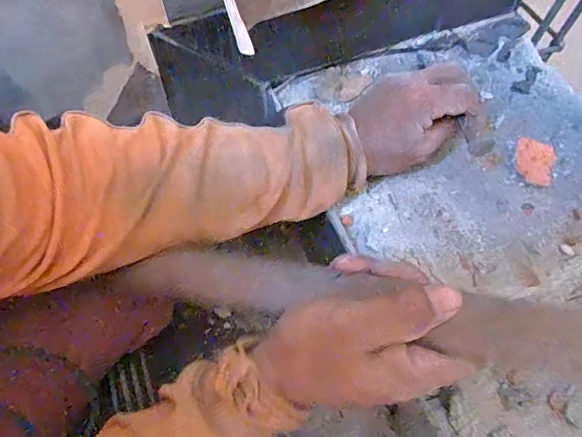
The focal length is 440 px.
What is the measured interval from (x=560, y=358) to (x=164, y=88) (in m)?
0.385

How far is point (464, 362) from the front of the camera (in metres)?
0.225

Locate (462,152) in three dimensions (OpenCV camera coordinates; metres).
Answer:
(0.159, -0.061, 0.410)

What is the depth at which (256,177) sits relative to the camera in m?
0.339

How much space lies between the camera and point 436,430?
33.4 cm

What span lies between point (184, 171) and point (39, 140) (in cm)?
9.0

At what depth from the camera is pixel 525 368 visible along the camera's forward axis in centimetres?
32.7

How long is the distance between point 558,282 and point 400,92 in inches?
7.88

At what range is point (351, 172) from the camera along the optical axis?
1.195 feet

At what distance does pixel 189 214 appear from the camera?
1.060 feet

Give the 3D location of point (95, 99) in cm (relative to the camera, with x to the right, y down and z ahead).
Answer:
(-16.3, -9.9, 36.9)

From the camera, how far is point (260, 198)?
345 mm

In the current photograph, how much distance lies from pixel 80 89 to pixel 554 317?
1.370ft

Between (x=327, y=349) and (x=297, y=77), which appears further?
(x=297, y=77)

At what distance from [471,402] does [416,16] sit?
35.5 cm

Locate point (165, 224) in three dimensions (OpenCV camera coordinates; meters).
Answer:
(-0.090, 0.004, 0.316)

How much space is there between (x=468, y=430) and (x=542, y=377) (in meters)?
0.068

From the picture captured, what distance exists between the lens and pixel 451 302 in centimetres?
22.2

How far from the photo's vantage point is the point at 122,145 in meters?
0.296

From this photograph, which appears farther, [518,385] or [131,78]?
[131,78]

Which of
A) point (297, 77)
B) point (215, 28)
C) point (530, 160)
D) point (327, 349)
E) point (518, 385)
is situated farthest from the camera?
point (297, 77)

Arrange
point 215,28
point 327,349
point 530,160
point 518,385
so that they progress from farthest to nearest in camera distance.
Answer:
point 530,160
point 215,28
point 518,385
point 327,349

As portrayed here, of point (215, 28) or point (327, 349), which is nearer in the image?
point (327, 349)
